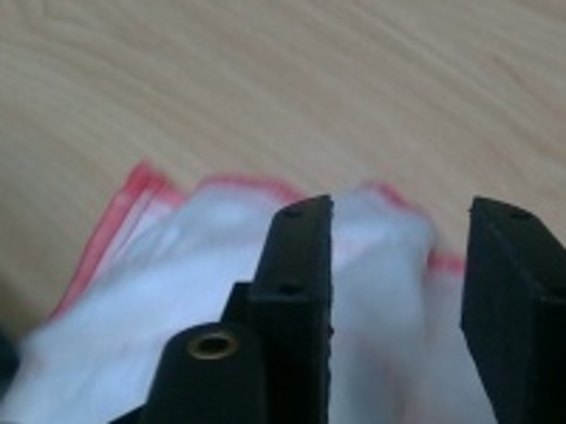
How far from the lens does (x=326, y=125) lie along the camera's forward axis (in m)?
0.242

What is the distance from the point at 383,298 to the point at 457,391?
3.4cm

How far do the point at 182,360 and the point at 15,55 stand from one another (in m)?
0.271

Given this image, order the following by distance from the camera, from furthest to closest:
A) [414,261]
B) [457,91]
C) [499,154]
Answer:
[457,91], [499,154], [414,261]

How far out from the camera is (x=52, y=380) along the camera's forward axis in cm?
18.0

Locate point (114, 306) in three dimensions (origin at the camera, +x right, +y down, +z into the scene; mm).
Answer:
(-52, 30, 195)

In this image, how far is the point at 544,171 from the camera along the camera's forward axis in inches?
8.40

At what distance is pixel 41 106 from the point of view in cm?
27.6

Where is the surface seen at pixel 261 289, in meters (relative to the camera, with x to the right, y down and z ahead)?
(-0.002, 0.010, 0.079)

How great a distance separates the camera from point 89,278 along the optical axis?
0.710 feet

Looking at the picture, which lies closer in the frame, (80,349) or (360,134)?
(80,349)

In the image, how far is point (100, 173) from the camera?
0.246 metres

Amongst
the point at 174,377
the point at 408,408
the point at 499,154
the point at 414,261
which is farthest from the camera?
the point at 499,154

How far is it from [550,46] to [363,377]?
16.7 cm

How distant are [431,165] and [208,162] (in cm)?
8.5

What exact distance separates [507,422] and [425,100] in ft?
0.591

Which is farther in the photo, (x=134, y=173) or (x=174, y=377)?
(x=134, y=173)

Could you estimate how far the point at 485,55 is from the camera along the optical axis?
0.253 m

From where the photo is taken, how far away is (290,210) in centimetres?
10.6

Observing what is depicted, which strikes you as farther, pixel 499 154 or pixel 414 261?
pixel 499 154

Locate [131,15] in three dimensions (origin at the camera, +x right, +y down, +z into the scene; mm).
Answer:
(-72, -95, 306)

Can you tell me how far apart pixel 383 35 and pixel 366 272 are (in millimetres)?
128

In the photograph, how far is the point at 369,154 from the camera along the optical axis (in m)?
0.230
